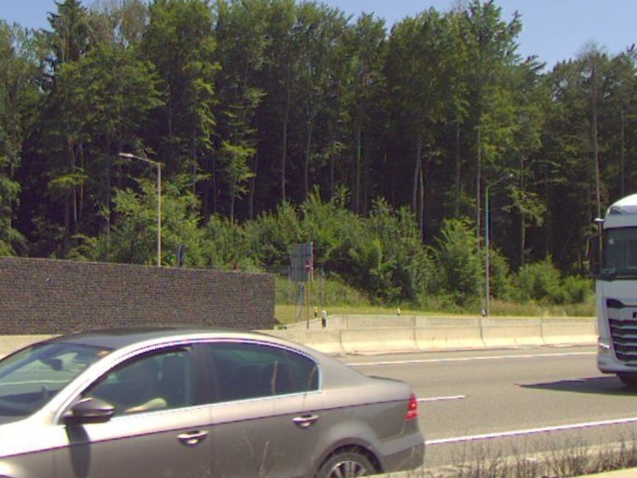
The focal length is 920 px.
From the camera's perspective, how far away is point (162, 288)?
3407 cm

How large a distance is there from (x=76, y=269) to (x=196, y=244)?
3675 cm

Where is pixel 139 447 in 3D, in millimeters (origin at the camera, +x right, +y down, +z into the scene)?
(-1109, 1254, 5639)

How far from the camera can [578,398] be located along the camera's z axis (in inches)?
623

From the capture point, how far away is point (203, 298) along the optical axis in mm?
35731

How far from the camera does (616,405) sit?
14974 mm

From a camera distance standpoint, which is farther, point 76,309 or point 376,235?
point 376,235

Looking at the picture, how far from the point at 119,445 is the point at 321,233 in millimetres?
65473

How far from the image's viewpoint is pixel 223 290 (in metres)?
36.5

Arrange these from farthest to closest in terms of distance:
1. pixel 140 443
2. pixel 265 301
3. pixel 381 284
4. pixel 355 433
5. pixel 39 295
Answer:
pixel 381 284 → pixel 265 301 → pixel 39 295 → pixel 355 433 → pixel 140 443

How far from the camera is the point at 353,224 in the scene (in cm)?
7162

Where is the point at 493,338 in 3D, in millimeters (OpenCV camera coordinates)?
(6077, 3488, 35562)

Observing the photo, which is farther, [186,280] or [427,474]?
[186,280]

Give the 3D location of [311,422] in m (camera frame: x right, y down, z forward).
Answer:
(-0.06, 1.19, 6.32)

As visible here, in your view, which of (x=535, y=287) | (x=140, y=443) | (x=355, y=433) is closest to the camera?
(x=140, y=443)

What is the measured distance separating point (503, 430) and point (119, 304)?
25998mm

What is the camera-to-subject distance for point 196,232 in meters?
69.5

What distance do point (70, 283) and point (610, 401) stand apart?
775 inches

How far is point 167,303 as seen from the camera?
34.3 metres

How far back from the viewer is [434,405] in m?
7.25

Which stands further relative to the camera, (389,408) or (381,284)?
(381,284)

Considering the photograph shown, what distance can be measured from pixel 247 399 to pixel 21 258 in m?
24.4

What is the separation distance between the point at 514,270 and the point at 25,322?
52.2m
